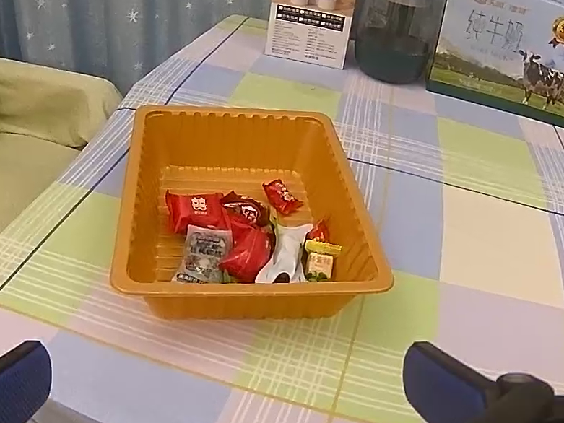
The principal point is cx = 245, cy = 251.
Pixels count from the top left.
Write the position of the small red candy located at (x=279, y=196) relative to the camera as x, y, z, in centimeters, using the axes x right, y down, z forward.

5.2, -1.9, 55.4

